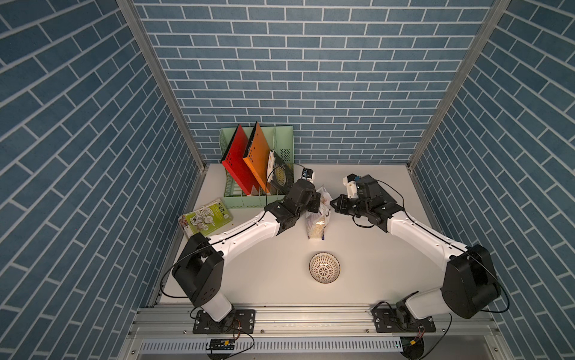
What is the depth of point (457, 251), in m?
0.466
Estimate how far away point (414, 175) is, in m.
1.257
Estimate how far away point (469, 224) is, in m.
0.863
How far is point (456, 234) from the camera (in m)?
0.933
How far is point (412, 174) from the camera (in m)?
1.264
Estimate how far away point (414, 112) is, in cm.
102.4
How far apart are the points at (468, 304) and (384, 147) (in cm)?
87.7
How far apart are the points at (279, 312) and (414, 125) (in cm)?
101.8
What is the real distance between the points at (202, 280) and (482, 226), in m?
0.935
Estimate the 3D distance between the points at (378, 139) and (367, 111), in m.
0.182
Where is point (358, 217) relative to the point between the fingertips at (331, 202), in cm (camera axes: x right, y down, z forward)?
7.8, 3.9, -11.3
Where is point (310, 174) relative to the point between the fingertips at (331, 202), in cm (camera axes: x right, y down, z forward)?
-8.8, -10.4, -13.3
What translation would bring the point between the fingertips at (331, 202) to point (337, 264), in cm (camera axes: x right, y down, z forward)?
2.0, 23.2, -2.9
